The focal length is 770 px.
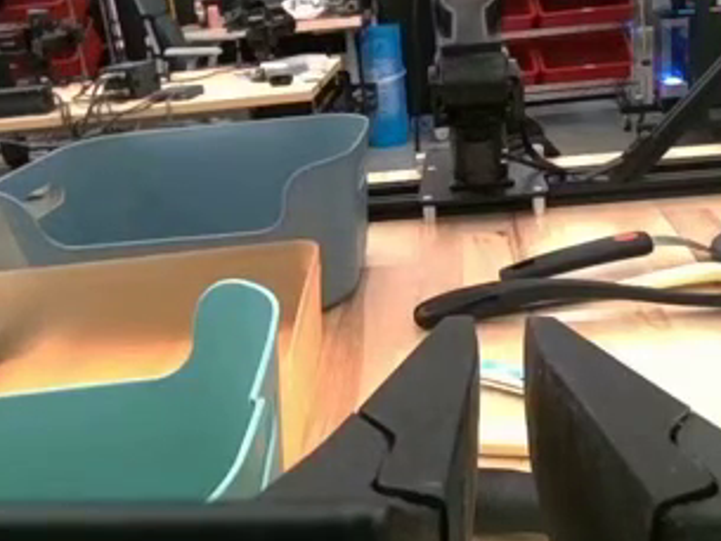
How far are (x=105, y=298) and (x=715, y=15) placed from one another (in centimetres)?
399.4

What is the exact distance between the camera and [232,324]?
0.323 m

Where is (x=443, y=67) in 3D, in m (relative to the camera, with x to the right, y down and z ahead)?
(0.078, -0.192, 0.708)

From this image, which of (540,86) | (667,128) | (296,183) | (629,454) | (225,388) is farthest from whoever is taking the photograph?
(540,86)

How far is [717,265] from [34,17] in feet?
9.039

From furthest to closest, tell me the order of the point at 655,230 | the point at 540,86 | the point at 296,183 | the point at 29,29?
the point at 540,86
the point at 29,29
the point at 655,230
the point at 296,183

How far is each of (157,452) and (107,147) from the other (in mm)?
425

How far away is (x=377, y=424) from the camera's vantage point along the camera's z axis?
7.4cm

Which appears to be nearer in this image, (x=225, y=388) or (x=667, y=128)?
(x=225, y=388)

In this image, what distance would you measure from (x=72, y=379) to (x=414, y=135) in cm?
432.7

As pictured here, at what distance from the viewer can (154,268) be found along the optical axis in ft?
1.833

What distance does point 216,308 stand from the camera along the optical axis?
321 mm

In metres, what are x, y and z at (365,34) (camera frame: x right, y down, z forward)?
(0.030, -1.349, 4.308)

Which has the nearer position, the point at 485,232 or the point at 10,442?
the point at 10,442

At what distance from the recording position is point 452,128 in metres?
0.750

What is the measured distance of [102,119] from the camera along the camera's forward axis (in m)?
2.127

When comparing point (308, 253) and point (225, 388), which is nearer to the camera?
point (225, 388)

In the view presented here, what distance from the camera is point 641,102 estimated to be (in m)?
4.305

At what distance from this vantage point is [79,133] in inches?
85.36

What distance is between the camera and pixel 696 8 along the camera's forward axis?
3.783 metres

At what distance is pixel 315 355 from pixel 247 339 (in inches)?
7.46

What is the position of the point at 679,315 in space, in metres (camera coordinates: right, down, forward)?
(0.218, 0.031, 0.507)

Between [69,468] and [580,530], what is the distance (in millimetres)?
335
